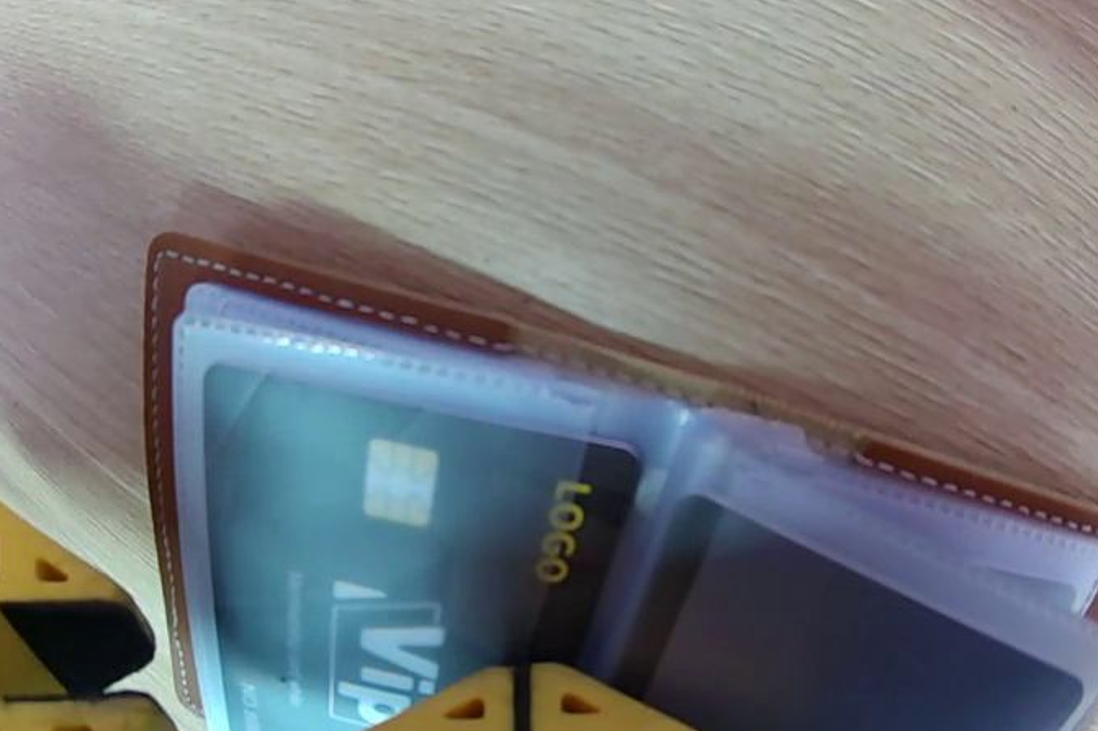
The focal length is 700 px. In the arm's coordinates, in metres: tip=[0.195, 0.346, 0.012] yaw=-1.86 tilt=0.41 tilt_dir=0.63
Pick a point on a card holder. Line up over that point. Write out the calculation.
Card holder: pixel (1057, 551)
Going straight down, the gripper lands at: (553, 662)
Gap right in the picture ≈ 0.068 m
Gap up in the picture ≈ 0.030 m
Picture right, in the arm's axes = (cos(yaw), sin(yaw)) = (cos(-1.86), sin(-1.86)) = (-0.285, -0.958)
Picture up, in the arm's axes = (-sin(yaw), cos(yaw)) = (0.958, -0.285)
Move = gap right * picture right + gap up * picture up = 0.068 * (-0.285, -0.958) + 0.030 * (0.958, -0.285) = (0.009, -0.074) m
Target = tip + move = (0.195, 0.346) + (0.009, -0.074) = (0.204, 0.272) m
Length of the move = sqrt(0.009^2 + (-0.074)^2) = 0.075 m
Already lined up (within 0.02 m)? 0.075 >= 0.02, so no
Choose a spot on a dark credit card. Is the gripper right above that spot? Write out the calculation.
Dark credit card: pixel (403, 548)
Going straight down, the gripper lands at: (553, 662)
Gap right in the picture ≈ -0.015 m
Gap up in the picture ≈ 0.026 m
Picture right, in the arm's axes = (cos(yaw), sin(yaw)) = (cos(-1.86), sin(-1.86)) = (-0.285, -0.958)
Picture up, in the arm's axes = (-sin(yaw), cos(yaw)) = (0.958, -0.285)
Move = gap right * picture right + gap up * picture up = -0.015 * (-0.285, -0.958) + 0.026 * (0.958, -0.285) = (0.029, 0.007) m
Target = tip + move = (0.195, 0.346) + (0.029, 0.007) = (0.224, 0.353) m
Length of the move = sqrt(0.029^2 + 0.007^2) = 0.030 m
Lined up (within 0.02 m)? 0.030 >= 0.02, so no
